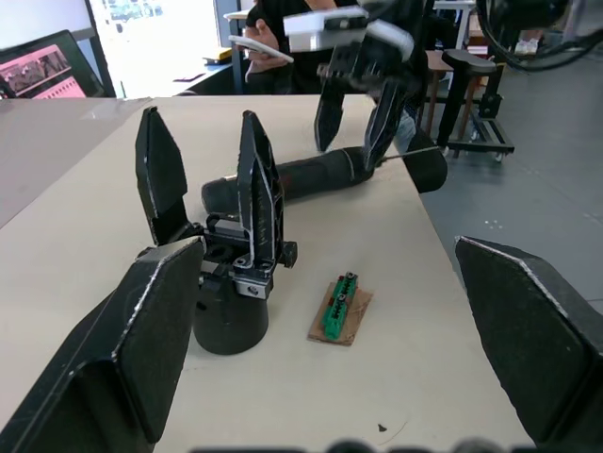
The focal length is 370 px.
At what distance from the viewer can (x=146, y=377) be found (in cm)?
6.5

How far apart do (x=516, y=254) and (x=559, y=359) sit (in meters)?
0.022

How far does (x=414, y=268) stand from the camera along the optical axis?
27.5 cm

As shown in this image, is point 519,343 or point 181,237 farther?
point 181,237

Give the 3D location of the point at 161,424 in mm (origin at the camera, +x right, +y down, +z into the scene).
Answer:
(-27, 38, 70)

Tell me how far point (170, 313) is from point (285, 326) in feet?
0.539

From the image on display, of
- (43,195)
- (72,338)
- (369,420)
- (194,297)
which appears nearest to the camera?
(72,338)

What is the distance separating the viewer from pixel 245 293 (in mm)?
189

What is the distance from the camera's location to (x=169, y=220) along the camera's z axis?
0.199 m

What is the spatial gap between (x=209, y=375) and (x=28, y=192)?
0.315 metres

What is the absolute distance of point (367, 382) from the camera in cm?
19.8

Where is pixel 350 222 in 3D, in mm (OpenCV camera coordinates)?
(44, -1, 330)

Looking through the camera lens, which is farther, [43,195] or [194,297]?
[43,195]

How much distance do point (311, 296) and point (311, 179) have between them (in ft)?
0.448

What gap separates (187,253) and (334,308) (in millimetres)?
157

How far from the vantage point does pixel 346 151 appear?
0.369 meters

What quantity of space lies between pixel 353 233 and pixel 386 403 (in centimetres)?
15.1

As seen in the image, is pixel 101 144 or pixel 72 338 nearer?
pixel 72 338

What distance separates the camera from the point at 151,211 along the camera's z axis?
0.186 meters

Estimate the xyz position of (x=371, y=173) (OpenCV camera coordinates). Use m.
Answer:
(0.075, -0.053, 0.393)

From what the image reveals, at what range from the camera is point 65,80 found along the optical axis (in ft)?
2.845

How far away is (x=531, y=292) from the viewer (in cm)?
6.9

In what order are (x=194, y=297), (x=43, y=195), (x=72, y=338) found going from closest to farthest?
(x=72, y=338) → (x=194, y=297) → (x=43, y=195)
